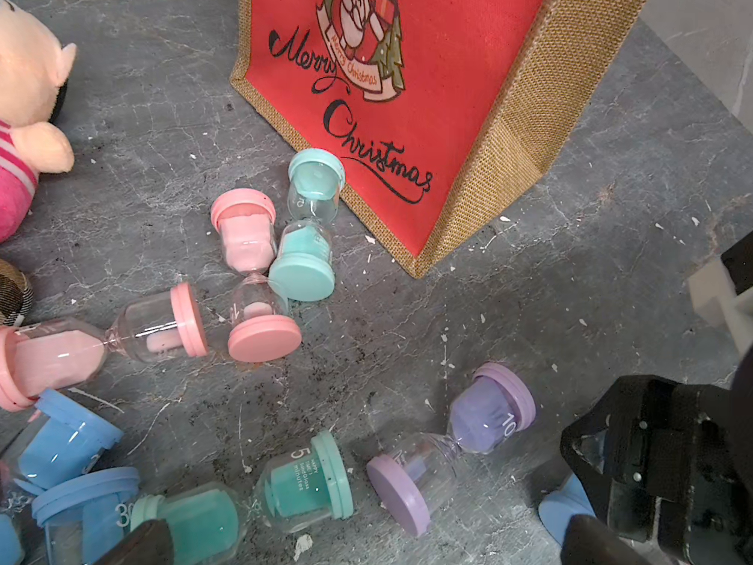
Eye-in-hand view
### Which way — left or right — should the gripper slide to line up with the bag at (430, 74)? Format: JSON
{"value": "right"}

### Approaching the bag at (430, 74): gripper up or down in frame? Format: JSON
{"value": "up"}

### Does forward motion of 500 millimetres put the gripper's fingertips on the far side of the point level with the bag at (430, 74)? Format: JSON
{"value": true}

